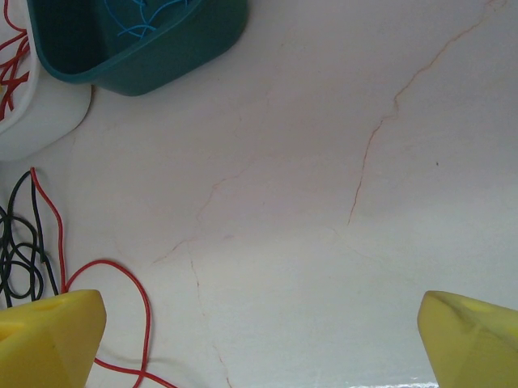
Taken left-right from the claw, the teal bin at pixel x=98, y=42 is located 15.0 centimetres to the left.
The up/down offset of the teal bin from the tool axis, in the gripper's frame, is 6.7 centimetres up.
